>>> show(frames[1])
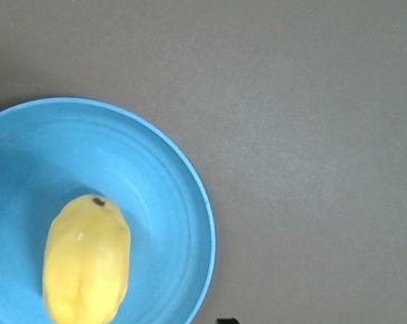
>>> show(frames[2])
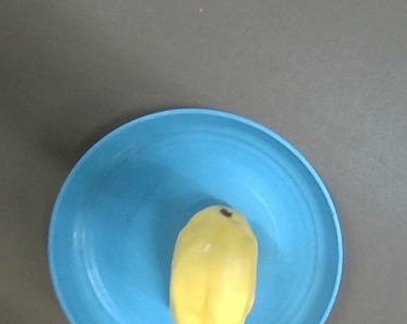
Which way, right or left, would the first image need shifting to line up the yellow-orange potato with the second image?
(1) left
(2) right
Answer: (2) right
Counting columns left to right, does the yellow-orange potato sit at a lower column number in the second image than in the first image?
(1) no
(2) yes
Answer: (1) no
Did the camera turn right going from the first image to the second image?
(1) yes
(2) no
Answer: (2) no
